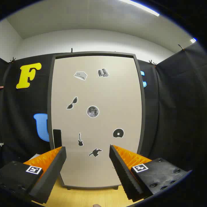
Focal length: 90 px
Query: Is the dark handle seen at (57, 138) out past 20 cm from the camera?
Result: Yes.
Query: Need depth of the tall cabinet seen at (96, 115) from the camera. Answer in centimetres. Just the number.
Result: 34.1
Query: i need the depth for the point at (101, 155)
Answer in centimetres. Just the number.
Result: 32.7
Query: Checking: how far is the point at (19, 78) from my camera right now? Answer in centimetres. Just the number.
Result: 68.2
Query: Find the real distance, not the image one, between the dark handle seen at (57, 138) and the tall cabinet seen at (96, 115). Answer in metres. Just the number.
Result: 0.189
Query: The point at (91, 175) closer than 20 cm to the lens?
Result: No.
